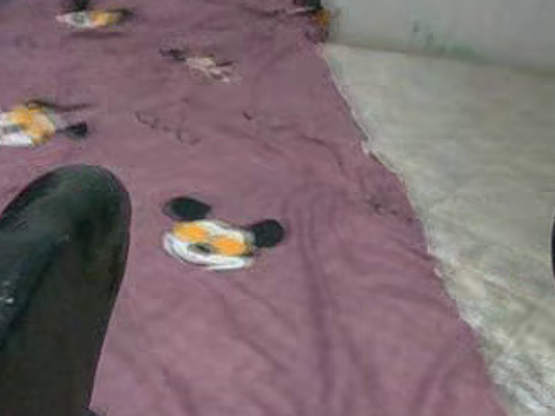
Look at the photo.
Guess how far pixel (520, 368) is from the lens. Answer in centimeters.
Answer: 65.2 cm
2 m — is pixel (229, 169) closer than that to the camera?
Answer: yep
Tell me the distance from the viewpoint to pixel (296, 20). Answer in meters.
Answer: 1.312 m
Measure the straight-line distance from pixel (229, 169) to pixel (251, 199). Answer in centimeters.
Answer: 6.9 cm
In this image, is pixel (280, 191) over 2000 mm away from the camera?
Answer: nope
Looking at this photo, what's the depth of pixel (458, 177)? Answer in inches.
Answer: 38.1 in
